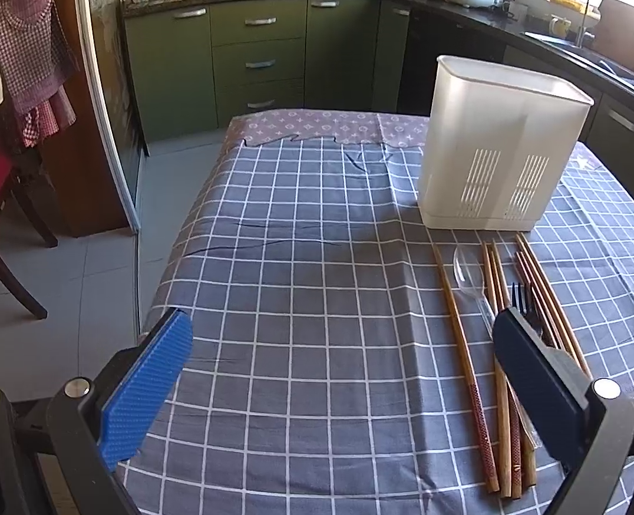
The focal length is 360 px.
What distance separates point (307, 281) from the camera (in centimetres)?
30.3

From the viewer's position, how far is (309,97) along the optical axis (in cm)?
182.6

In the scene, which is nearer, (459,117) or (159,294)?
(459,117)

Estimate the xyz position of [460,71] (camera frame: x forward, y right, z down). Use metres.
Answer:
(0.276, 0.128, -0.165)

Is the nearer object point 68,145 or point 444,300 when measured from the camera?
point 444,300

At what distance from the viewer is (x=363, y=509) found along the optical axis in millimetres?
179

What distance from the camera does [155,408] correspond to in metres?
0.088

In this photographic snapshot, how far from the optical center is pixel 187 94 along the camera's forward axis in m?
1.577

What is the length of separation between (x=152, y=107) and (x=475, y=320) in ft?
5.842

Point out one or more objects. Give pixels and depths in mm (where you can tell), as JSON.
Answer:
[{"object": "white slotted utensil holder", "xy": [504, 147], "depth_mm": 270}, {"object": "hanging apron", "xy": [29, 20]}, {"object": "black plastic fork", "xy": [524, 300], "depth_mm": 282}, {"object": "table", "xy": [315, 297], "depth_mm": 292}, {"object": "clear plastic spoon", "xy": [466, 272]}]

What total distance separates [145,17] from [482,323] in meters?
1.710

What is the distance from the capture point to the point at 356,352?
10.14 inches

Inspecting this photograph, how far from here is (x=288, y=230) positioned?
1.132 feet

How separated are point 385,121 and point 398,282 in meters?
0.313

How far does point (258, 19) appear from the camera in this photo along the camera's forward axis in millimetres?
1415

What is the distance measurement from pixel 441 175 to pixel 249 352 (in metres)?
0.216

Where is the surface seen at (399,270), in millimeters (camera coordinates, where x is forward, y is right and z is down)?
(310, 71, 12)

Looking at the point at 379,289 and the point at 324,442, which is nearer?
the point at 324,442
